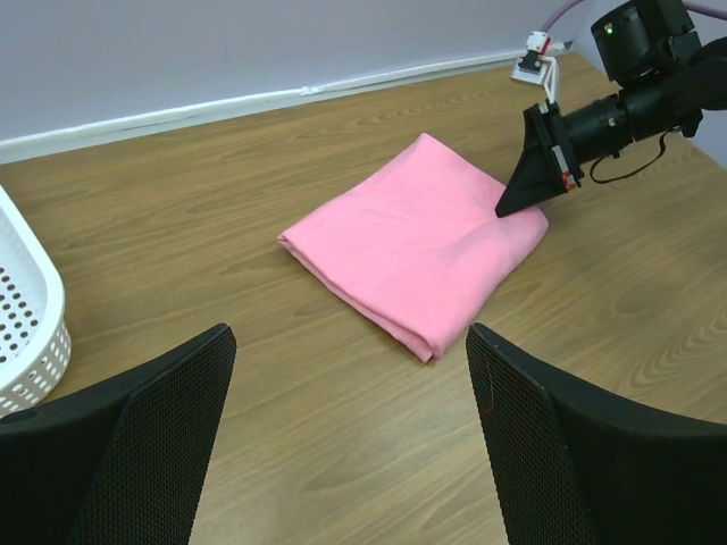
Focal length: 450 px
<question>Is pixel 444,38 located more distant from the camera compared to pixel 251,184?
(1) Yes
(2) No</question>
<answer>(1) Yes</answer>
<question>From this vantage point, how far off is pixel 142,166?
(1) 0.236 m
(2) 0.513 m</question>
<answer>(2) 0.513 m</answer>
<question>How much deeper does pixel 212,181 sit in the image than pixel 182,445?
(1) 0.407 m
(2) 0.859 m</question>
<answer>(1) 0.407 m</answer>
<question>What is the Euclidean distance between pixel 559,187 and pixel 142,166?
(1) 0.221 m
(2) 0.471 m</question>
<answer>(2) 0.471 m</answer>
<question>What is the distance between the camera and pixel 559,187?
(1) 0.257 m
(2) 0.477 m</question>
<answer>(2) 0.477 m</answer>
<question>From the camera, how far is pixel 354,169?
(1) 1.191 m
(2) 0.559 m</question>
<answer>(2) 0.559 m</answer>
